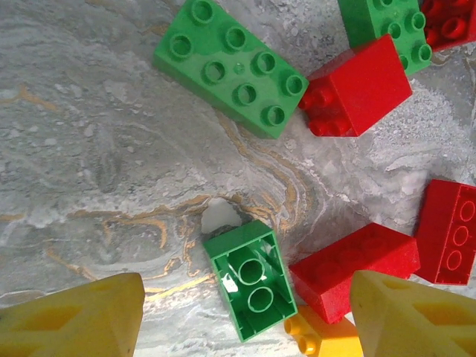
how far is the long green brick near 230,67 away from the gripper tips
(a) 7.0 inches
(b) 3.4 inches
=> (b)
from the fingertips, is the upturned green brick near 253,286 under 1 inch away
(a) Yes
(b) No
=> (b)
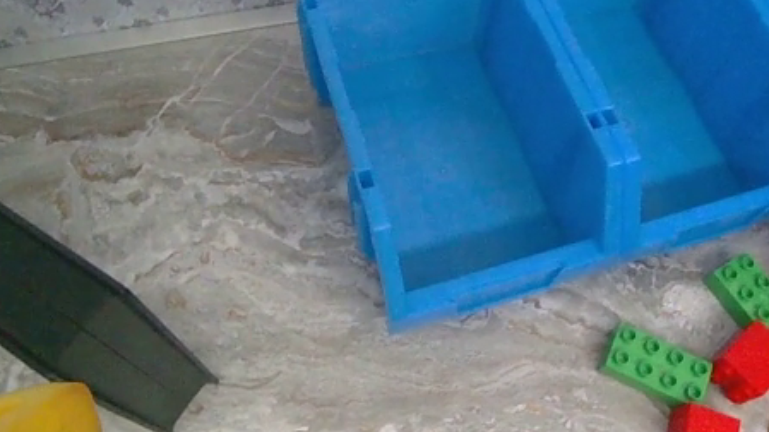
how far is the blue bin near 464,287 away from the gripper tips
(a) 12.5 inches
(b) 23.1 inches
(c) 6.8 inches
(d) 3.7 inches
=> (a)
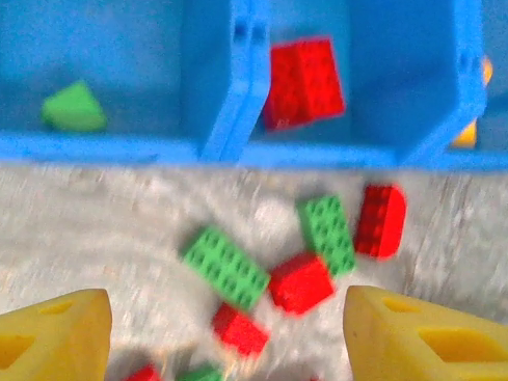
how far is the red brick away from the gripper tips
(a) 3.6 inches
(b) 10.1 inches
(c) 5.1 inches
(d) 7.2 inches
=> (b)
